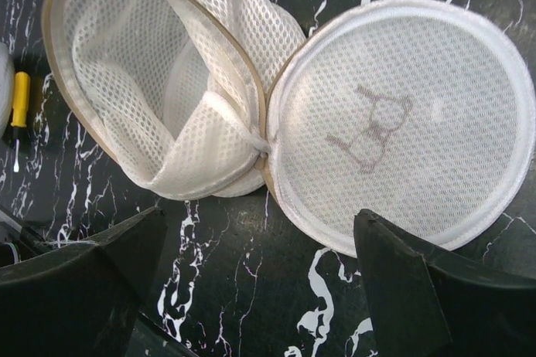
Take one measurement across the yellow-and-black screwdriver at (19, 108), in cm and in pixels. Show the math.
True size ≈ 14.8 cm
Opposite edges: (15, 172), (22, 72)
Apparent size = √((22 − 15)² + (172 − 72)²) = 100 px
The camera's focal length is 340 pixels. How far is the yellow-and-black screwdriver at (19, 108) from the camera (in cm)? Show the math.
Distance = focal length × true size ÷ apparent size = 340 × 14.8 ÷ 100 = 50.3 cm
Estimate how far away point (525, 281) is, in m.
0.065
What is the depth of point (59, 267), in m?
0.079
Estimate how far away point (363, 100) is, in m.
0.222
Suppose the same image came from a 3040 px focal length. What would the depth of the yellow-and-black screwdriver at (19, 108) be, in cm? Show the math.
Distance = focal length × true size ÷ apparent size = 3040 × 14.8 ÷ 100 = 449.9 cm
